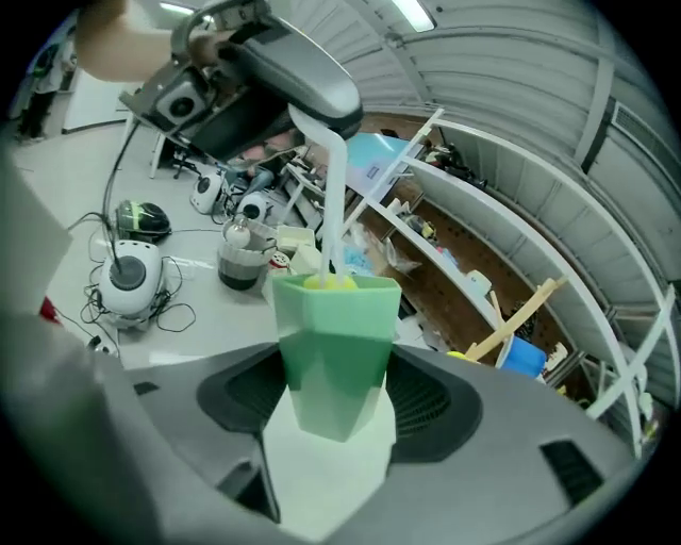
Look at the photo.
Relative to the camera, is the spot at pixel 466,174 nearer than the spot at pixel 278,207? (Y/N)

Y

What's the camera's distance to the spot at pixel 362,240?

53.3 inches

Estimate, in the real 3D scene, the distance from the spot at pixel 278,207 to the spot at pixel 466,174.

105.8 inches

